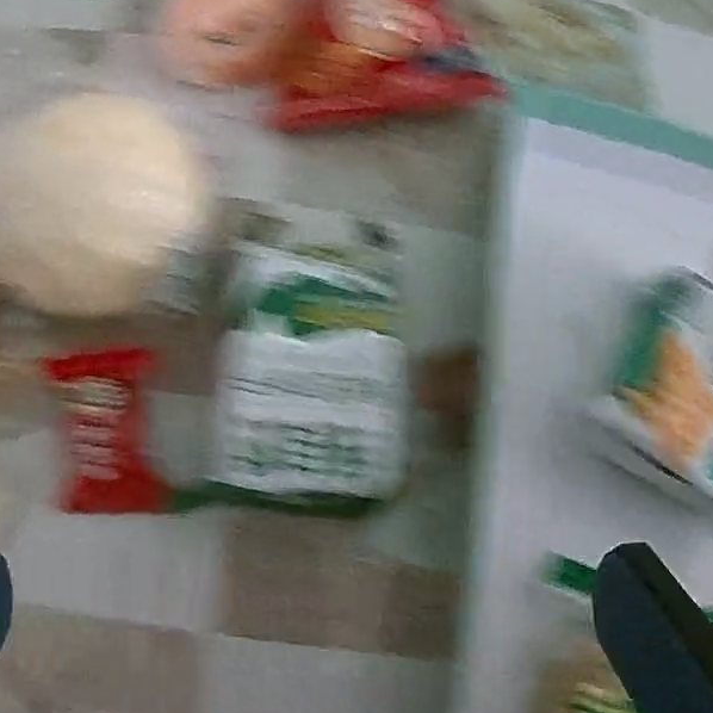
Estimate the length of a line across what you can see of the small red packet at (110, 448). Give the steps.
True span ≈ 4.1 cm
Edge pixels: (97, 351), (120, 514)
Span in the image = √((120 − 97)² + (514 − 351)²) = 165 px
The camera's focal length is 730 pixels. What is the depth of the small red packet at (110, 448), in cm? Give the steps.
Distance from the camera = focal length × true span ÷ span in the image = 730 × 4.1 ÷ 165 = 18.1 cm
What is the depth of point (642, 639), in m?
0.088
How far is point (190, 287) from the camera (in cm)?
17.9
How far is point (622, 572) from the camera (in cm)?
9.6
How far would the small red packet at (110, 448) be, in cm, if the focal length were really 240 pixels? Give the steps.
Distance from the camera = focal length × true span ÷ span in the image = 240 × 4.1 ÷ 165 = 6.0 cm
